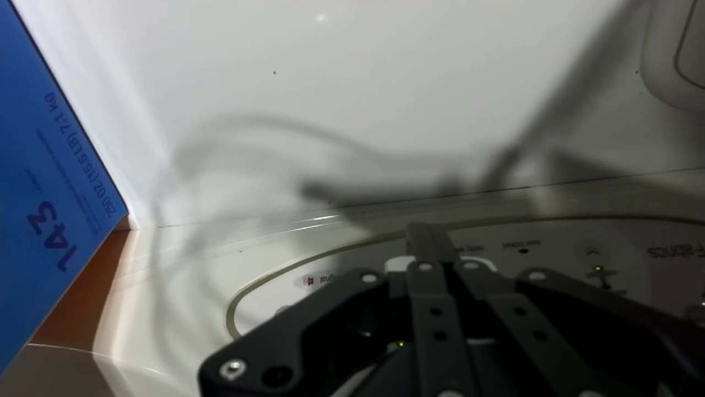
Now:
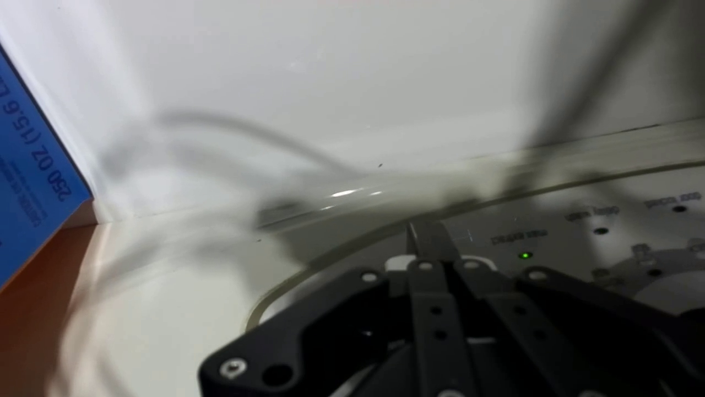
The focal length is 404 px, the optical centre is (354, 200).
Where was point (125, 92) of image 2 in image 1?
[156, 147]
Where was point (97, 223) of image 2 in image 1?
[130, 229]
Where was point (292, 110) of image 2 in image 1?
[269, 164]
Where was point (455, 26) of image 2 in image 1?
[381, 119]
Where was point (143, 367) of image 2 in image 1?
[160, 331]
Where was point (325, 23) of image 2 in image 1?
[292, 112]
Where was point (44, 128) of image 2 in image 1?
[100, 168]
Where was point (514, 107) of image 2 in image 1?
[425, 170]
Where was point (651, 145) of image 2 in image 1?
[523, 203]
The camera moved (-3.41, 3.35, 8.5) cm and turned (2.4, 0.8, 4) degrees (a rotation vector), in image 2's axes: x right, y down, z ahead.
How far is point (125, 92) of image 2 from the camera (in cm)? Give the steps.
Match in image 1: (156, 147)
Lens distortion: small
With the camera's turn undone = (156, 147) rotated by (-2.4, -0.8, -4) degrees = (147, 178)
Disparity in y = 178 - 92 = 86 px
Pixels from centre = 178 - 200 = -22 px
Depth = (focal length · move down - pixels from centre · move ahead) / disparity = (404 · 3.35 - (-22) · 8.5) / 86 = (1353.4 - (-187)) / 86 = 1540.4 / 86 = 17.9 cm
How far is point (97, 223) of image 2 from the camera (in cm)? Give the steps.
Match in image 1: (130, 229)
Lens distortion: small
With the camera's turn undone = (130, 229) rotated by (-2.4, -0.8, -4) degrees = (125, 262)
Disparity in y = 262 - 223 = 39 px
Pixels from centre = 262 - 200 = 62 px
Depth = (focal length · move down - pixels from centre · move ahead) / disparity = (404 · 3.35 - 62 · 8.5) / 39 = (1353.4 - 527) / 39 = 826.4 / 39 = 21.2 cm
